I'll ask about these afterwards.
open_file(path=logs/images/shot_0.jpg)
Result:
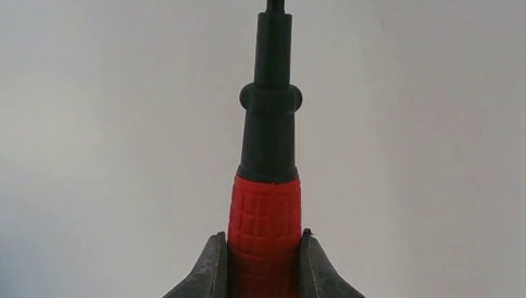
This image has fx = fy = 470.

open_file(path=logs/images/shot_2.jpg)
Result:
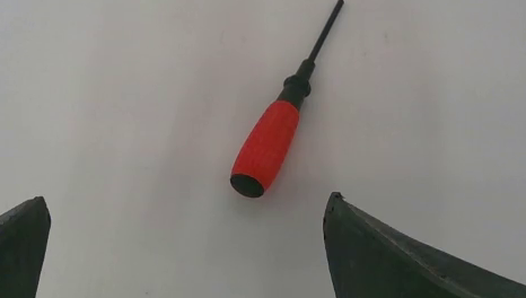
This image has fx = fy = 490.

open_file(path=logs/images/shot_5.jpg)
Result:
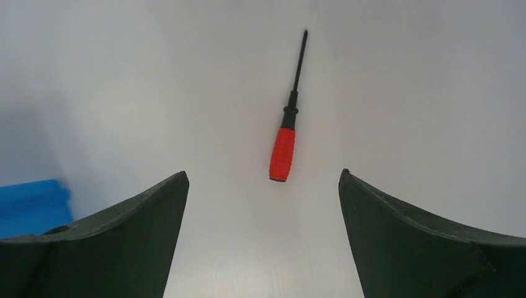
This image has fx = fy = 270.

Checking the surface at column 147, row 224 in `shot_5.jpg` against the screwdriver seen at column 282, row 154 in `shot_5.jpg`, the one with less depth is the surface at column 147, row 224 in `shot_5.jpg`.
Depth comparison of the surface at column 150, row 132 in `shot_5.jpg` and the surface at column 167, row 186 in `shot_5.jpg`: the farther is the surface at column 150, row 132 in `shot_5.jpg`.
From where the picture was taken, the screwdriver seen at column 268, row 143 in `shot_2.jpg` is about 26cm away.
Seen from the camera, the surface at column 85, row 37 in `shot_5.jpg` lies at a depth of 32cm.
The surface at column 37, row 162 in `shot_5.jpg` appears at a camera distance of 33cm.
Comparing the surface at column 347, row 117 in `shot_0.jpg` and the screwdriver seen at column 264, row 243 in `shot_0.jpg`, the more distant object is the surface at column 347, row 117 in `shot_0.jpg`.
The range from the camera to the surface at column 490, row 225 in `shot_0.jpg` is 30cm.
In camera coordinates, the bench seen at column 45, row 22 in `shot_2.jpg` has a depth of 34cm.
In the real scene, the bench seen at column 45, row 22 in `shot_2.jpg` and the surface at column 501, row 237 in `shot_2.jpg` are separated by 32cm, point to point.
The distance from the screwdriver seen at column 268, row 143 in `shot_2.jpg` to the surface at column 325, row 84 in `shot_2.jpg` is 7cm.
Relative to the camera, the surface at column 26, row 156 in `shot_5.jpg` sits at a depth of 33cm.
